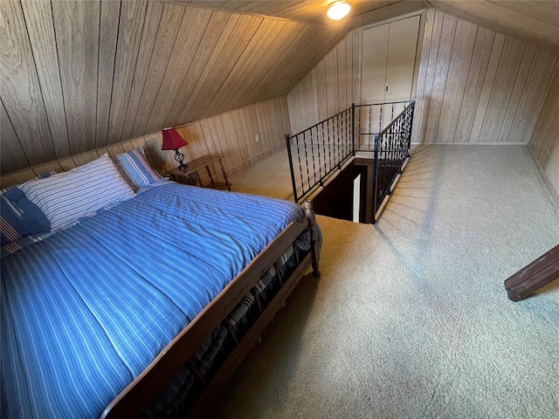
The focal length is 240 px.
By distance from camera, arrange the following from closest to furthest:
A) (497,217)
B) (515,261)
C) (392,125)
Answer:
(515,261)
(497,217)
(392,125)

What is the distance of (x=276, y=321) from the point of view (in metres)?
1.53

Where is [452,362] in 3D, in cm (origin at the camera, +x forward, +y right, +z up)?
(120, 87, -77)

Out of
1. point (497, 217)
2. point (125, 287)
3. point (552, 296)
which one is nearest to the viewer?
point (125, 287)

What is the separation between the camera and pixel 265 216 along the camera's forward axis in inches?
56.4

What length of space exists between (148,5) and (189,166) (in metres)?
1.66

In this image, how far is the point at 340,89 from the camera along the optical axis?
4.31m

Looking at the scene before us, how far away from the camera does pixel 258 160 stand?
14.2 feet

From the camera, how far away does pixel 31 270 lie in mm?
1329

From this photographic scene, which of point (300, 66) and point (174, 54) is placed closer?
point (174, 54)

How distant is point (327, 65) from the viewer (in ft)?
13.9

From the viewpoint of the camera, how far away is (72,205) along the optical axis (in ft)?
5.89

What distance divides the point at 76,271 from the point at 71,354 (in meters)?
0.59

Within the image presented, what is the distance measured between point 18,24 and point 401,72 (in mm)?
4256

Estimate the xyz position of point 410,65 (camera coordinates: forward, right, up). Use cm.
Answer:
(361, 198, 219)

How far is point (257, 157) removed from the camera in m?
4.31

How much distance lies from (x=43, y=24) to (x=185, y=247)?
1.39 metres

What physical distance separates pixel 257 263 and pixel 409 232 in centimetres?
160

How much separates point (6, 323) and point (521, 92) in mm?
5303

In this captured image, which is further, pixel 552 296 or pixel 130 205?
pixel 130 205

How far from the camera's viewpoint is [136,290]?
1.05 metres

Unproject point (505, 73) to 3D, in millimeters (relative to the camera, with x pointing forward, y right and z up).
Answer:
(3180, 3016, 1814)

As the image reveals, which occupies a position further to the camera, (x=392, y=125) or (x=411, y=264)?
(x=392, y=125)
